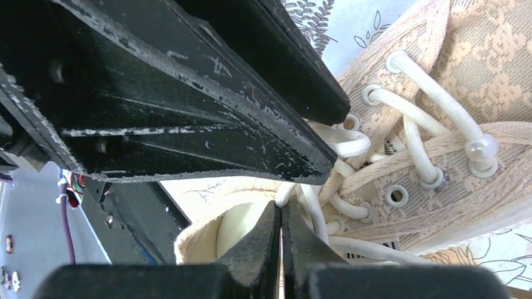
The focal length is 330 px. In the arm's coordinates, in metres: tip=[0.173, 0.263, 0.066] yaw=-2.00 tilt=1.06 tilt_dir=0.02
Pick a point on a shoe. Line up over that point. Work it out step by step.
Shoe: at (478, 70)
Spot straight below the gripper: (346, 199)
Offset right in the picture ≈ 0.076 m
Offset up in the picture ≈ 0.056 m
Picture right, in the arm's axes = (cos(yaw), sin(yaw)) = (cos(-2.00), sin(-2.00)) = (-0.416, -0.909)
Picture up, in the arm's axes = (-sin(yaw), cos(yaw)) = (0.909, -0.416)
Move = offset right * picture right + offset up * picture up = 0.076 * (-0.416, -0.909) + 0.056 * (0.909, -0.416) = (0.019, -0.092) m
Target = tip + move = (0.173, 0.263) + (0.019, -0.092) = (0.192, 0.171) m
Distance to move = sqrt(0.019^2 + (-0.092)^2) = 0.094 m
Lined up before the move (within 0.02 m)? 0.094 >= 0.02, so no
